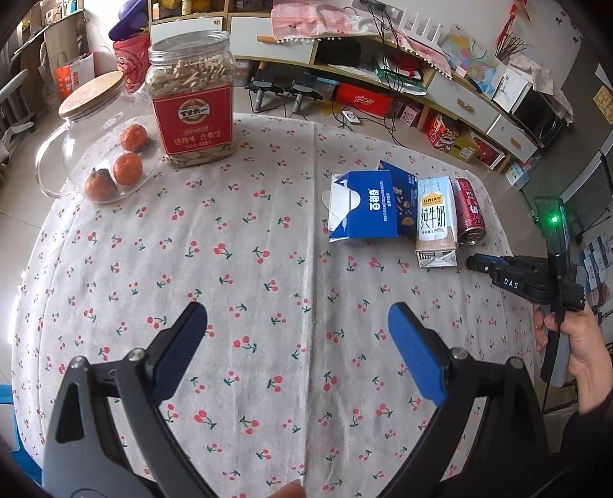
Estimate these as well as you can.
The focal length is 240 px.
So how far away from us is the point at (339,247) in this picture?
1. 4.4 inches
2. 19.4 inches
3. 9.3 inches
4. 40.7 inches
3
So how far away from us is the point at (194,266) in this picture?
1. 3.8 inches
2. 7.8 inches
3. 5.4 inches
2
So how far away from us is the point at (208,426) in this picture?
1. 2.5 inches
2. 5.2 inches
2
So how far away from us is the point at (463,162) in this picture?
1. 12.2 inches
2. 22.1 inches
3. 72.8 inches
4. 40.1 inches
4
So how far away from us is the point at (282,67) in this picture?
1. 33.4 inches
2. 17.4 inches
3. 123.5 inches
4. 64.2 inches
1
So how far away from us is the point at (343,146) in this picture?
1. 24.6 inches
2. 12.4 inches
2
